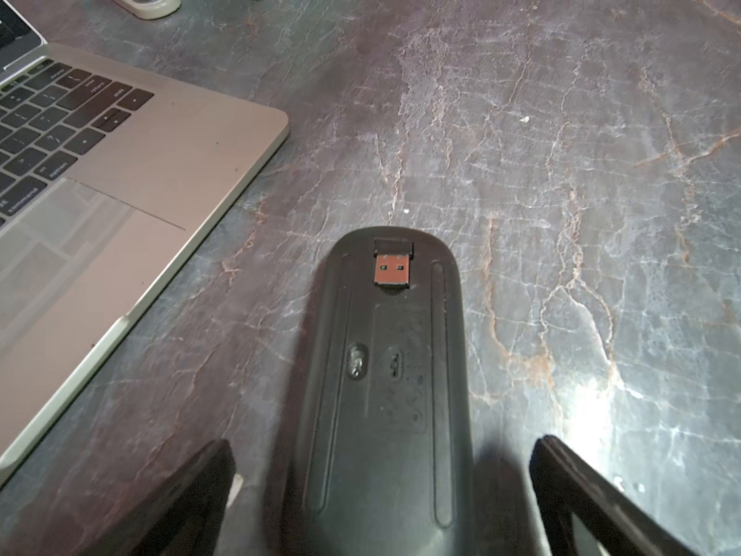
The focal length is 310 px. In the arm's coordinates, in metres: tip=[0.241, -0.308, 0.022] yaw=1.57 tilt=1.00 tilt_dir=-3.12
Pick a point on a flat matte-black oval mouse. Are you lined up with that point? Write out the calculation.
Flat matte-black oval mouse: at (383, 385)
Spot straight below the gripper: (382, 451)
Gap right in the picture ≈ 0.000 m
Gap up in the picture ≈ 0.016 m
Picture right, in the arm's axes = (cos(yaw), sin(yaw)) = (cos(1.57), sin(1.57)) = (0.001, 1.000)
Picture up, in the arm's axes = (-sin(yaw), cos(yaw)) = (-1.000, 0.001)
Move = gap right × picture right + gap up × picture up = 0.000 × (0.001, 1.000) + 0.016 × (-1.000, 0.001) = (-0.016, 0.000) m
New position = tip + move = (0.241, -0.308) + (-0.016, 0.000) = (0.225, -0.308) m
Distance to move = √((-0.016)² + 0.000²) = 0.016 m
Lined up (within 0.02 m)? 0.016 < 0.02, so yes
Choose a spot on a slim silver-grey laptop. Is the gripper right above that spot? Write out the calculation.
Slim silver-grey laptop: at (84, 230)
Spot straight below the gripper: (382, 451)
Gap right in the picture ≈ -0.141 m
Gap up in the picture ≈ 0.088 m
Picture right, in the arm's axes = (cos(yaw), sin(yaw)) = (cos(1.57), sin(1.57)) = (0.001, 1.000)
Picture up, in the arm's axes = (-sin(yaw), cos(yaw)) = (-1.000, 0.001)
Move = gap right × picture right + gap up × picture up = -0.141 × (0.001, 1.000) + 0.088 × (-1.000, 0.001) = (-0.088, -0.141) m
New position = tip + move = (0.241, -0.308) + (-0.088, -0.141) = (0.153, -0.449) m
Distance to move = √((-0.088)² + (-0.141)²) = 0.166 m
Lined up (within 0.02 m)? 0.166 ≥ 0.02, so no
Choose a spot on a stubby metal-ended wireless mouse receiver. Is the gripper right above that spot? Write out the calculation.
Stubby metal-ended wireless mouse receiver: at (392, 269)
Spot straight below the gripper: (382, 451)
Gap right in the picture ≈ 0.004 m
Gap up in the picture ≈ 0.053 m
Picture right, in the arm's axes = (cos(yaw), sin(yaw)) = (cos(1.57), sin(1.57)) = (0.001, 1.000)
Picture up, in the arm's axes = (-sin(yaw), cos(yaw)) = (-1.000, 0.001)
Move = gap right × picture right + gap up × picture up = 0.004 × (0.001, 1.000) + 0.053 × (-1.000, 0.001) = (-0.053, 0.004) m
New position = tip + move = (0.241, -0.308) + (-0.053, 0.004) = (0.188, -0.304) m
Distance to move = √((-0.053)² + 0.004²) = 0.053 m
Lined up (within 0.02 m)? 0.053 ≥ 0.02, so no
